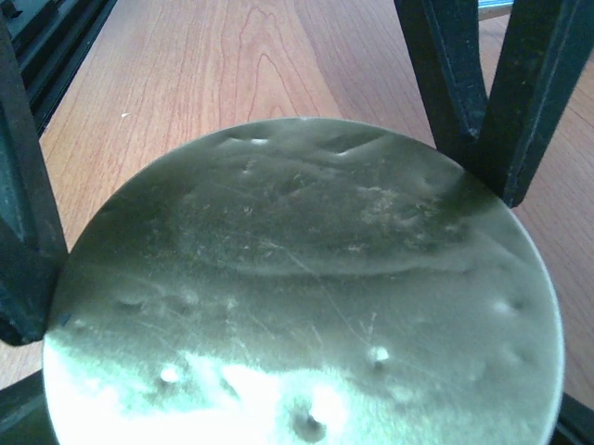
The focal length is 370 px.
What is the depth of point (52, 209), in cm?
6.7
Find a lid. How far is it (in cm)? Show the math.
Location: (300, 280)
Endpoints: (59, 281), (549, 281)
Size in the image = 549 − 59 = 490 px
Physical size ≈ 7.8 cm
Depth = focal length × physical size ÷ size in the image = 370 × 7.8 ÷ 490 = 5.9 cm
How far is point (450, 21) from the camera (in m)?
0.078
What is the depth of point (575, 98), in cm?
21.1
